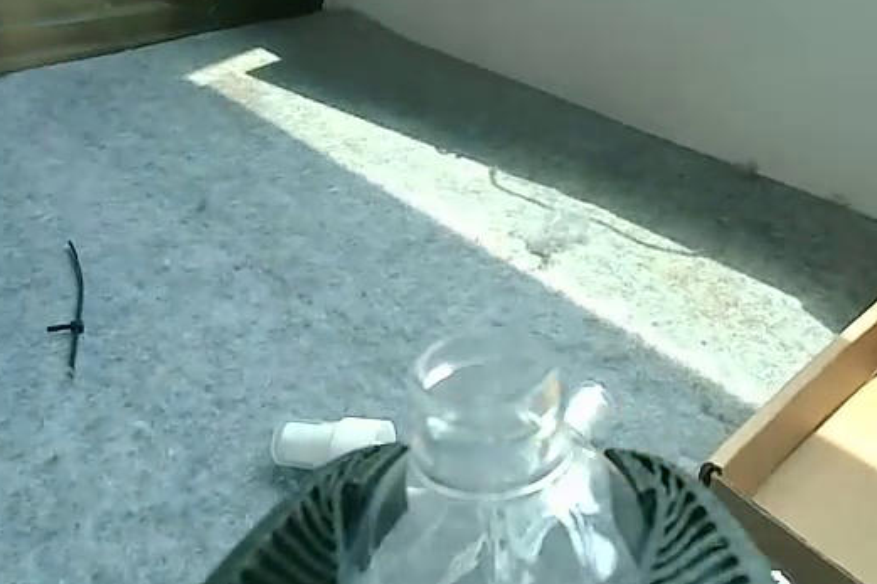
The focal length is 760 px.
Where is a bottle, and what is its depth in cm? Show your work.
Pixel: (494, 581)
Edges: (362, 525), (643, 525)
Apparent span = 643 − 362 = 281 px
Real span ≈ 4.0 cm
Depth = focal length × real span / apparent span = 760 × 4.0 / 281 = 10.8 cm
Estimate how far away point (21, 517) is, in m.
0.26
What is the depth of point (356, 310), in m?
0.36
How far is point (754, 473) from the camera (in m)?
0.27
